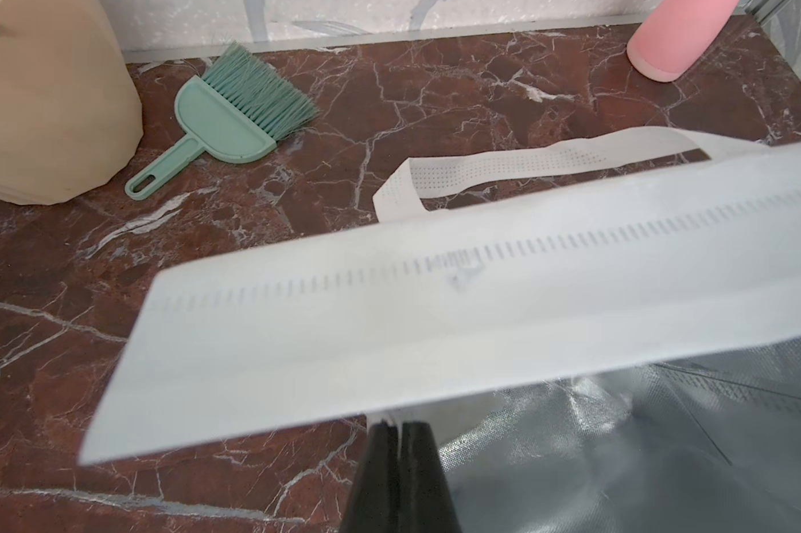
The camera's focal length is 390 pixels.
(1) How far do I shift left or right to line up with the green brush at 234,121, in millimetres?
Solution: 177 millimetres left
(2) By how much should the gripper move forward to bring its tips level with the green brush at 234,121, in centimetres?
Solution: 35.1 centimetres
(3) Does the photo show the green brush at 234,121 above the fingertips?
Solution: yes
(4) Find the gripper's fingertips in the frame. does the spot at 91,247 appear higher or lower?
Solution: higher
